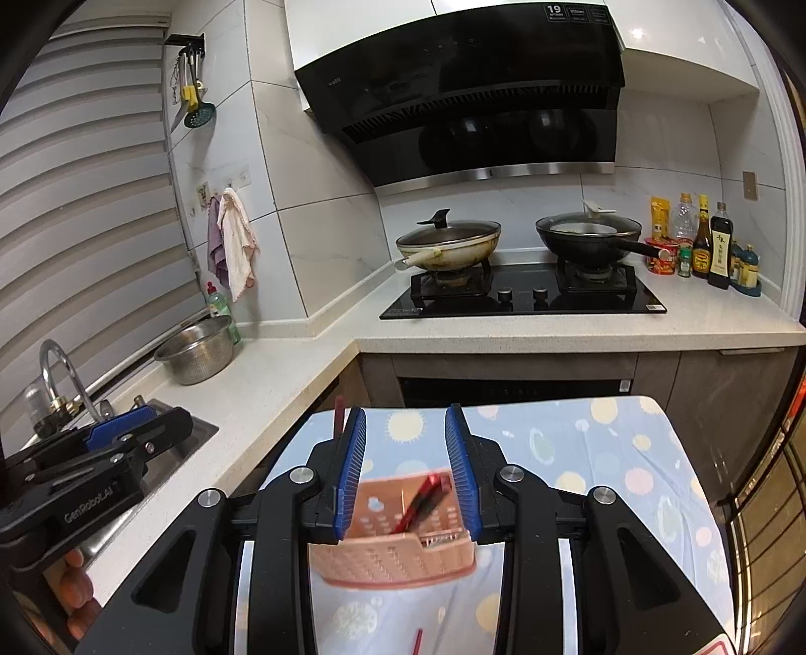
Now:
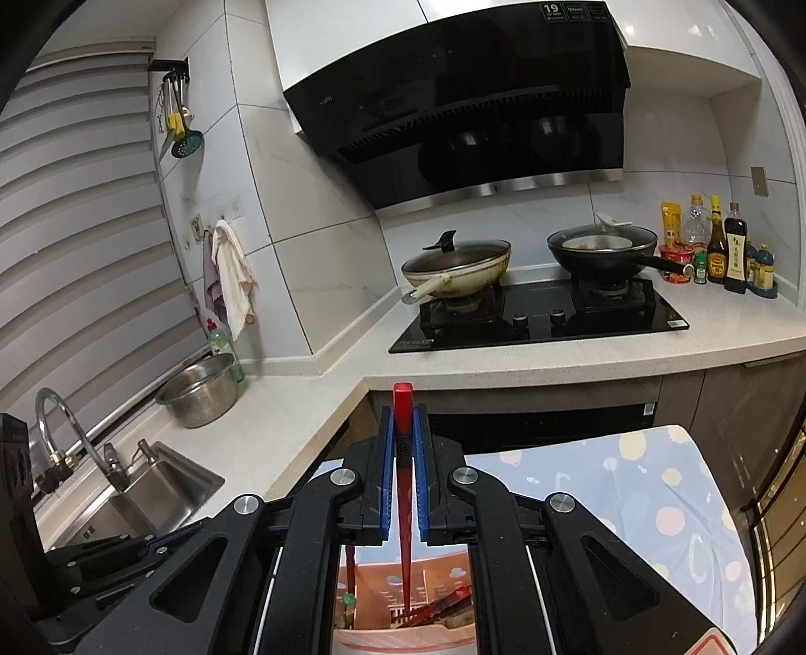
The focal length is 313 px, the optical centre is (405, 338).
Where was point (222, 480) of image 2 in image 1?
[216, 428]
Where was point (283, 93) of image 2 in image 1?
[294, 73]
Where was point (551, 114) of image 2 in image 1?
[549, 107]
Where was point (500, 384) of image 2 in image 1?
[483, 350]
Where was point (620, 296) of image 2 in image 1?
[602, 280]
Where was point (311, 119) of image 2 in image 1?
[319, 98]
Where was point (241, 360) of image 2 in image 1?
[237, 323]
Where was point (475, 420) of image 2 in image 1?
[458, 385]
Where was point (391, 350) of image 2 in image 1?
[382, 317]
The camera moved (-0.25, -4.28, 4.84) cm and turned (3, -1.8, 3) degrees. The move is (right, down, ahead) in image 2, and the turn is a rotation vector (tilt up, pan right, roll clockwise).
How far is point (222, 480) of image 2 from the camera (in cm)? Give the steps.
In image 1: (216, 428)
Lens distortion: too large to triangulate
Depth by eye ≈ 46.7 cm
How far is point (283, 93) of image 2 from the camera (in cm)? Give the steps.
In image 1: (294, 73)
Lens distortion: too large to triangulate
Depth by eye ≈ 62.5 cm
